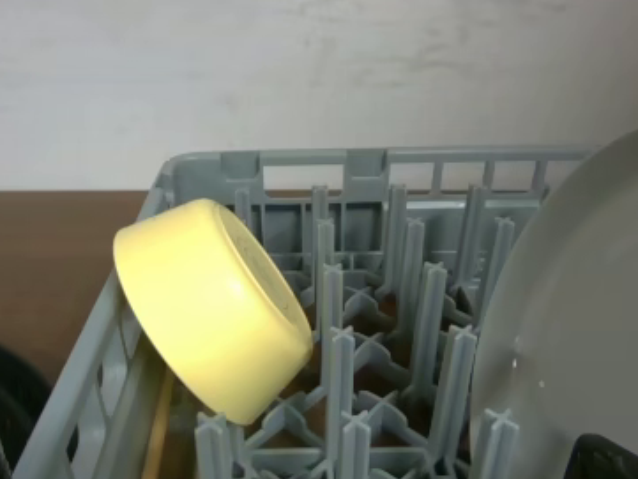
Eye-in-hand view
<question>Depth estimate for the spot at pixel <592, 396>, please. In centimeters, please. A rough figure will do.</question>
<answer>24 centimeters</answer>
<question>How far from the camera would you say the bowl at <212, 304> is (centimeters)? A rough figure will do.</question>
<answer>24 centimeters</answer>
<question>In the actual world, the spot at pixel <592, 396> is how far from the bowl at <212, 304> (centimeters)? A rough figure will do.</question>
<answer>16 centimeters</answer>
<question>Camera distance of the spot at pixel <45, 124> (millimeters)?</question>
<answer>598 millimeters</answer>
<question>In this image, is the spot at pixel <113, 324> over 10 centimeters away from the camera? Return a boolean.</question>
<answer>true</answer>
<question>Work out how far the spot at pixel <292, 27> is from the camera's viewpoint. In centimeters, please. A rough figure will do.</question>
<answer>57 centimeters</answer>
